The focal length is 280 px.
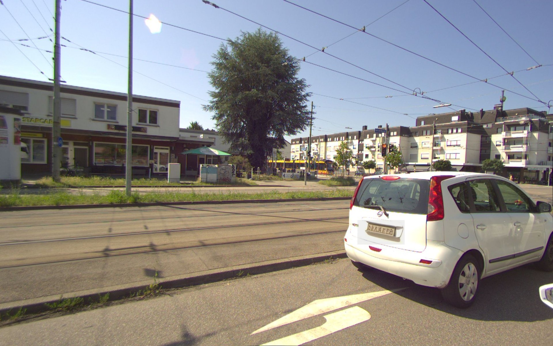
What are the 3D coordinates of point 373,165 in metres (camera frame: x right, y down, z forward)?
(26.06, -2.52, 77.52)

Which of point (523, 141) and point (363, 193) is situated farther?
point (523, 141)

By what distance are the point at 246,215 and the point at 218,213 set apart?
2.82ft

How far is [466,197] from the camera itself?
13.1 feet

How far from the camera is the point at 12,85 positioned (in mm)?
20699

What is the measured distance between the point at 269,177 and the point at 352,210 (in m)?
24.8

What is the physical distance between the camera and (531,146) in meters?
56.4

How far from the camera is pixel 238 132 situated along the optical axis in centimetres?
4013

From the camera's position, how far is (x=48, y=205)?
829 centimetres

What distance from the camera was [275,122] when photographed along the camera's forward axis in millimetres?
35684

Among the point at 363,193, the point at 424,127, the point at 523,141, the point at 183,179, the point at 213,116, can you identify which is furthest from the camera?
the point at 424,127

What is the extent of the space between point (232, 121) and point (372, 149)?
53264 mm

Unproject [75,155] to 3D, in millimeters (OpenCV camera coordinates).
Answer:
(-17996, -1680, 25164)

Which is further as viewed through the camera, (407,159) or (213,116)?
(407,159)

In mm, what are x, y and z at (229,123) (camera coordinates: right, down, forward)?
(-6282, -6335, 36555)

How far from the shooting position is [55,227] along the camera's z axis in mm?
6228

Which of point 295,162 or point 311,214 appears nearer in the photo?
point 311,214

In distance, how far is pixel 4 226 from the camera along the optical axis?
6009mm

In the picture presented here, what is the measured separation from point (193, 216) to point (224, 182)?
14.8 metres

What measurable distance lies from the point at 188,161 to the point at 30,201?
2245 centimetres

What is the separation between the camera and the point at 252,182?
2366 centimetres

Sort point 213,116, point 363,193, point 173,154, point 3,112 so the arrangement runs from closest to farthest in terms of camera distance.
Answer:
point 363,193 → point 3,112 → point 173,154 → point 213,116

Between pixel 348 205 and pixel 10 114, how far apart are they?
65.4 feet
